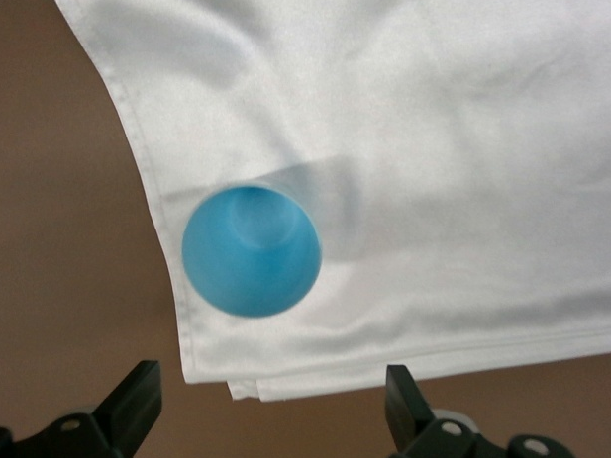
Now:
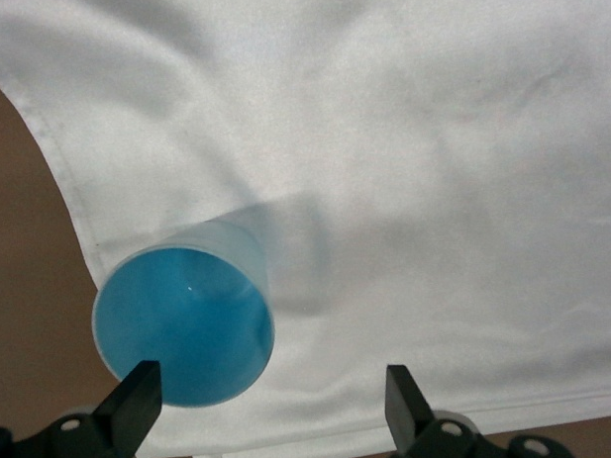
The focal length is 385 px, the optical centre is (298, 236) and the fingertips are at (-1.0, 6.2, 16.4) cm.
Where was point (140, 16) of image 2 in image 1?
[214, 1]
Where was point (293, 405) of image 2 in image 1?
[320, 339]
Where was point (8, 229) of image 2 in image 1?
[83, 181]
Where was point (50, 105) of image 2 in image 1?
[131, 75]
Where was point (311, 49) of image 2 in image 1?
[352, 35]
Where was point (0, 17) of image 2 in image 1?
[102, 0]
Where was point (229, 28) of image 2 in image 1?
[284, 14]
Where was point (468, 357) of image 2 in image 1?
[470, 302]
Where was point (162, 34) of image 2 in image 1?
[231, 17]
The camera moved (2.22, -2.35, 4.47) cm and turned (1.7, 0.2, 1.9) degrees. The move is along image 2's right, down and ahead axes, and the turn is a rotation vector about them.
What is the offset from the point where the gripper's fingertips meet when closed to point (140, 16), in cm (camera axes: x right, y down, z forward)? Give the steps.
In image 1: (214, 1)
Lens distortion: small
Corrected for the turn = (214, 1) rotated by (-1.7, -0.2, -1.9) degrees = (207, 19)
Disparity in x = 207 - 140 = 67 px
Pixels from centre = 207 - 298 = -91 px
Depth = (focal length * move right - pixels from centre * move ahead) / disparity = (385 * 2.22 - (-91) * 4.47) / 67 = (854.7 - (-406.77)) / 67 = 1261.47 / 67 = 18.8 cm
Right of the camera: about -7.8 cm
Down from the camera: about -10.9 cm
Offset = (right, down, depth) - fingertips = (-7.8, -10.9, 18.8) - (-1.0, 6.2, 16.4) = (-6.8, -17.1, 2.4) cm
Would the fingertips close on that exact spot? no
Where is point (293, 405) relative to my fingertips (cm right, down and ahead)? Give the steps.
In image 1: (320, 339)
Lens distortion: small
Corrected for the turn = (320, 339) rotated by (-1.7, -0.2, -1.9) degrees = (322, 351)
Disparity in y = 351 - 405 = -54 px
Pixels from centre = 351 - 236 = 115 px
Depth = (focal length * move down - pixels from centre * move ahead) / disparity = (385 * (-2.35) - 115 * 4.47) / (-54) = (-904.75 - 514.05) / (-54) = -1418.8 / (-54) = 26.3 cm
Right of the camera = (x - centre x) * depth / focal length = (293 - 298) * 26.3 / 385 = -0.3 cm
Down from the camera = (y - centre y) * depth / focal length = (405 - 236) * 26.3 / 385 = 11.5 cm
Offset = (right, down, depth) - fingertips = (-0.3, 11.5, 26.3) - (-1.0, 6.2, 16.4) = (0.7, 5.3, 9.9) cm
Would the fingertips close on that exact spot? no
